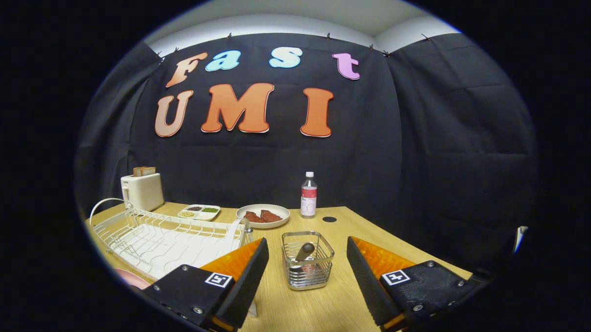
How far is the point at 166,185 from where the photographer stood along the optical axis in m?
0.661

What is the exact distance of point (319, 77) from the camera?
770 mm

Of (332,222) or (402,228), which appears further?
(402,228)

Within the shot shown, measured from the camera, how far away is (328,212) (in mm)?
625

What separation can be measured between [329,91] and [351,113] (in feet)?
0.620

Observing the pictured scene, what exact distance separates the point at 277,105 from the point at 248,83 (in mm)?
230

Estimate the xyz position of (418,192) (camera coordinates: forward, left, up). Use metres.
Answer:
(0.677, -0.672, -0.157)

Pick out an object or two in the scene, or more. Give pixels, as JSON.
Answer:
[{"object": "wire basket", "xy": [307, 267]}]

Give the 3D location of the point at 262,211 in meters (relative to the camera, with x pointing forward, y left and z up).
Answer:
(0.562, 0.122, -0.192)

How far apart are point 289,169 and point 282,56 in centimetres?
77.9

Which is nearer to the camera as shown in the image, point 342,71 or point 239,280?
point 239,280

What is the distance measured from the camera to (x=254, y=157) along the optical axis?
0.730 m

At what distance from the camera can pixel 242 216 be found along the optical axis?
1.711 ft

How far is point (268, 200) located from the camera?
73.9 centimetres

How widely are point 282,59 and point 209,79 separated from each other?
435 millimetres

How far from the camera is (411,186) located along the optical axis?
71.8 centimetres

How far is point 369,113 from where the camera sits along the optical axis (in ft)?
2.632

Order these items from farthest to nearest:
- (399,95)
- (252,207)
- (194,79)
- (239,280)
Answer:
(399,95) → (194,79) → (252,207) → (239,280)
